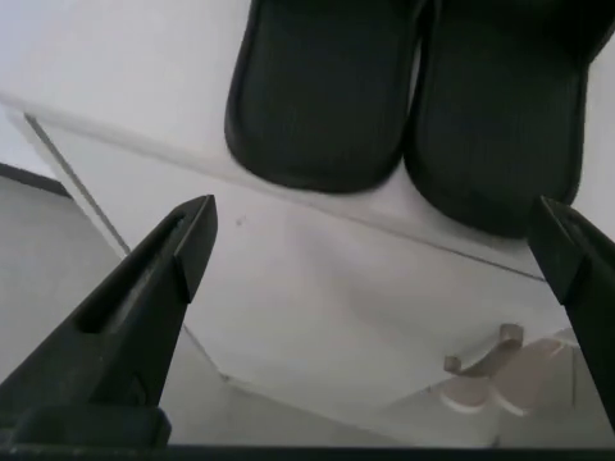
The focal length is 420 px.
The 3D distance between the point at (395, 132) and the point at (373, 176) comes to 2.7cm.
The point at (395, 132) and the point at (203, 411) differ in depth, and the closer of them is the point at (395, 132).
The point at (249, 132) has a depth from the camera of 21.2cm.
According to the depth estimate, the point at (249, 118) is 21.4cm from the camera.
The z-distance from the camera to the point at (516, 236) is 19.7cm.
